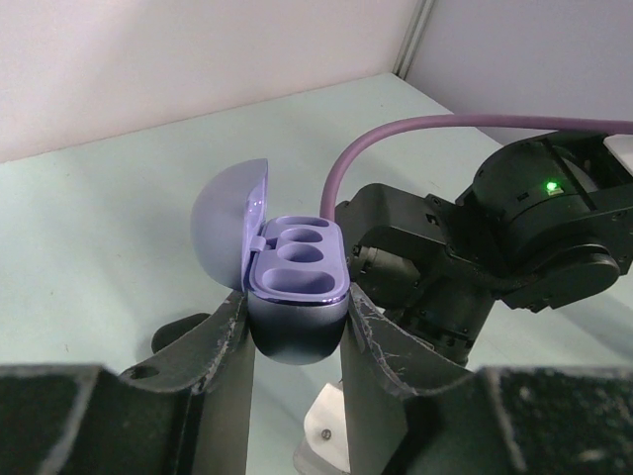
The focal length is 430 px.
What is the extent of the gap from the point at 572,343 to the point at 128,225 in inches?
22.13

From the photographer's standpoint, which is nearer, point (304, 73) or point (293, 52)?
point (293, 52)

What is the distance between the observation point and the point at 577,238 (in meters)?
0.21

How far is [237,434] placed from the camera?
105 millimetres

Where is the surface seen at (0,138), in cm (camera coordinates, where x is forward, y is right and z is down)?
(51.7, -39.5, -12.4)

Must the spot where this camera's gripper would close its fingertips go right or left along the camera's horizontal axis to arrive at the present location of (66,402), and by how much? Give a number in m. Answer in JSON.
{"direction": "left", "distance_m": 0.016}

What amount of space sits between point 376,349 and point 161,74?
0.63 metres

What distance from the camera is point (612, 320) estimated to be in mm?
575

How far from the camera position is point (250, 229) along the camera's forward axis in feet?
0.37

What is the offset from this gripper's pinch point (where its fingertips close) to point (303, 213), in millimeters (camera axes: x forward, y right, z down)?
(436, -14, -52)

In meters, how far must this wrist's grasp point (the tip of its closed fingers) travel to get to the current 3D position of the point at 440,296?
0.14

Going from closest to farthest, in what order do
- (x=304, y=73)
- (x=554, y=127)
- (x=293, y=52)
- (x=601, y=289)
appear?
(x=601, y=289), (x=554, y=127), (x=293, y=52), (x=304, y=73)

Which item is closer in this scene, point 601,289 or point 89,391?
point 89,391

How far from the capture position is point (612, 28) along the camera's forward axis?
2.287ft

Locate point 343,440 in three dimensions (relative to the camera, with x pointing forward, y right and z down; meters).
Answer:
(0.213, 0.013, 0.102)

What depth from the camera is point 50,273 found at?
1.432ft

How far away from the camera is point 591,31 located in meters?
0.72

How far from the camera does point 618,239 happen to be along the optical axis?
21.4 centimetres

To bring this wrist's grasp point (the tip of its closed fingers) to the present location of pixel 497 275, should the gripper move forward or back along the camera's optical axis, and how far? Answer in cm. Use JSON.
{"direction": "forward", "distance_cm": 8.3}

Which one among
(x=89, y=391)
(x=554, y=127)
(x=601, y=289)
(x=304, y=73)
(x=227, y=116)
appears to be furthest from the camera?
(x=304, y=73)

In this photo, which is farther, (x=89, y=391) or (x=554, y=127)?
(x=554, y=127)

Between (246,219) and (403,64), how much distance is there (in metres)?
0.99

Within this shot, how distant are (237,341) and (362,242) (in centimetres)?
13.7

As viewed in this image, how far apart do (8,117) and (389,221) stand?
1.718ft

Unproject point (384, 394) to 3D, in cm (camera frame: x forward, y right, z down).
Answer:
(7.3, 1.1, 2.7)

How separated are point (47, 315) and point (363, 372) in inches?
16.25

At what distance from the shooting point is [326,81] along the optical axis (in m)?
0.86
